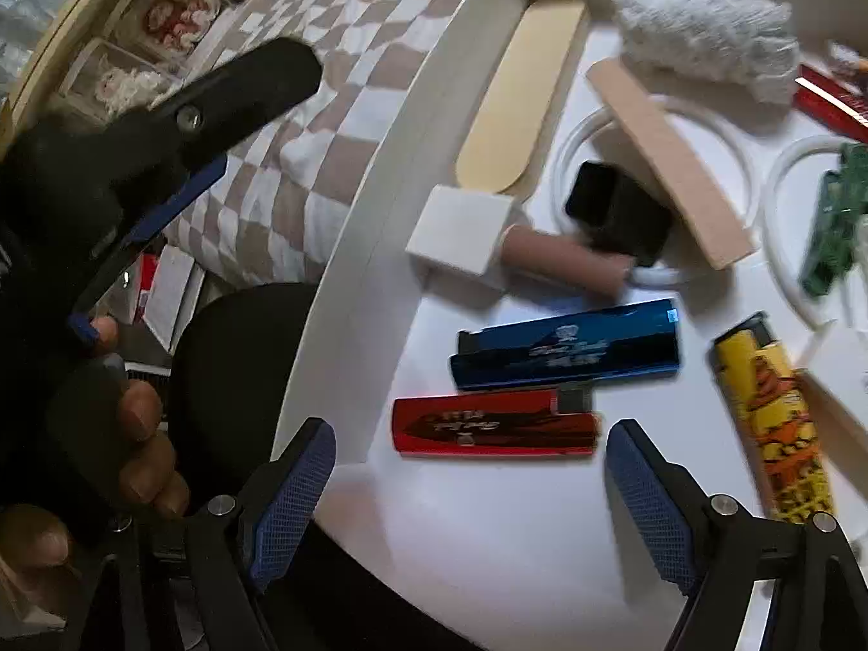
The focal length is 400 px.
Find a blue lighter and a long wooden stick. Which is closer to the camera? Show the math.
Blue lighter: at (565, 344), depth ≈ 13.9 cm
Long wooden stick: at (520, 95), depth ≈ 17.2 cm
Depths: 13.9 < 17.2
Answer: blue lighter
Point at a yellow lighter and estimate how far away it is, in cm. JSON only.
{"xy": [771, 422], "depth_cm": 10.1}
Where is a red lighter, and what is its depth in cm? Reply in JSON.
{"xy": [494, 425], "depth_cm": 14.6}
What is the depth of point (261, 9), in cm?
42.5
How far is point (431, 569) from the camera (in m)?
0.157
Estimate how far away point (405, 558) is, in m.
0.164
